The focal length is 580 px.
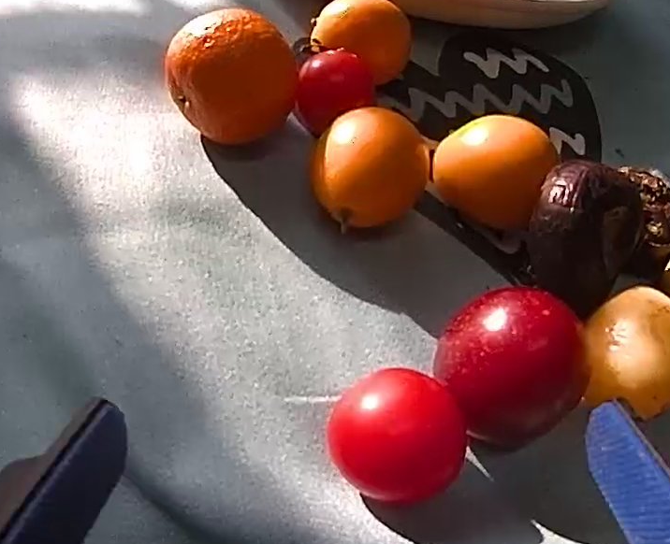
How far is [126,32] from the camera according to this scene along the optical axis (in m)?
0.225

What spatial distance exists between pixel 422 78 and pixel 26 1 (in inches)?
7.72

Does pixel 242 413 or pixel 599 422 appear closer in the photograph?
pixel 599 422

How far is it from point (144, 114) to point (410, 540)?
0.538ft

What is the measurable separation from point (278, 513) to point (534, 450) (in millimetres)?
69

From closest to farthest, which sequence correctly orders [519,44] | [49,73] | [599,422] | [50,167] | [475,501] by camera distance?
[599,422] → [475,501] → [50,167] → [49,73] → [519,44]

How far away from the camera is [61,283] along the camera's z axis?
5.94 inches

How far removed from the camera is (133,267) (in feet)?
0.519

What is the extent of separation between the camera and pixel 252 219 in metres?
0.175

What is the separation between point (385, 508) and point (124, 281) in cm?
9.3

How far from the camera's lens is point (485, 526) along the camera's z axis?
0.128 meters

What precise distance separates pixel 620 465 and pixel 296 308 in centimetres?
9.5

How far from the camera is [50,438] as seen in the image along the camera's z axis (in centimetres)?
12.5

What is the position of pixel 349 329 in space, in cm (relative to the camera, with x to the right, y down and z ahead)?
(0.4, 1.6, 15.8)

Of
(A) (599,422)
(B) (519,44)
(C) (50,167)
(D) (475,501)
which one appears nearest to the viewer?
(A) (599,422)

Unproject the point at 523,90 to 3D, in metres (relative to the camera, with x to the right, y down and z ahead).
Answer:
(0.086, -0.083, 0.244)

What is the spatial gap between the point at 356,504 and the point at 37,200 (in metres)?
0.131

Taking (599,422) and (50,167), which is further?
(50,167)

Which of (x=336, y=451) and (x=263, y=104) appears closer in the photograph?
(x=336, y=451)

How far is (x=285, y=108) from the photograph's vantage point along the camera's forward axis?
185 mm

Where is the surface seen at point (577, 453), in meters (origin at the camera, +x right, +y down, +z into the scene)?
(0.066, 0.051, 0.143)

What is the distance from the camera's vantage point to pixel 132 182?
176 millimetres

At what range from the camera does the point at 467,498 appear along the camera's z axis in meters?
0.133
